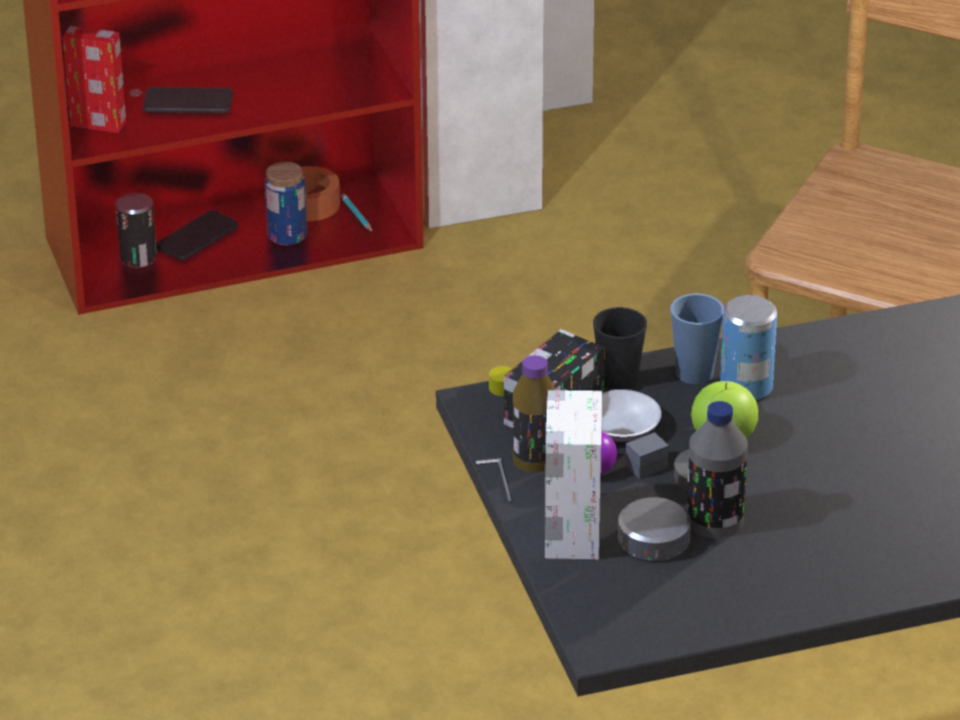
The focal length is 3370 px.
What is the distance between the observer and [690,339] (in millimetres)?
4205

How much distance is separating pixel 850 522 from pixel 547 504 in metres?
0.378

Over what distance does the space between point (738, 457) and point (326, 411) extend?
1.830 metres

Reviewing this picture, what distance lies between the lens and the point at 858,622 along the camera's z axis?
3882 millimetres

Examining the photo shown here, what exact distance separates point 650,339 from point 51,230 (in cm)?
109.4

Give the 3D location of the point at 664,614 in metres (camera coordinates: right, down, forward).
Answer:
(0.213, 0.294, 3.891)

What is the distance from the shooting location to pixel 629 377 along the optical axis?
423.1cm

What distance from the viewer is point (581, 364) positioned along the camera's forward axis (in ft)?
13.651

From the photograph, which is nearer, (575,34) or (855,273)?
(855,273)

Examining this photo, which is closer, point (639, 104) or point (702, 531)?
point (702, 531)

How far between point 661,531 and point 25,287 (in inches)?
90.33

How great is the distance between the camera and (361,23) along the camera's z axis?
6075mm

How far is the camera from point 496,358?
5806 mm

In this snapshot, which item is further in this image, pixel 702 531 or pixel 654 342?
pixel 654 342

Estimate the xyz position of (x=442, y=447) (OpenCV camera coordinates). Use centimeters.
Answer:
(-6.2, 14.5, 560.2)

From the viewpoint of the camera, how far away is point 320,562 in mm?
5360

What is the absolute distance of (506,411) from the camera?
164.25 inches
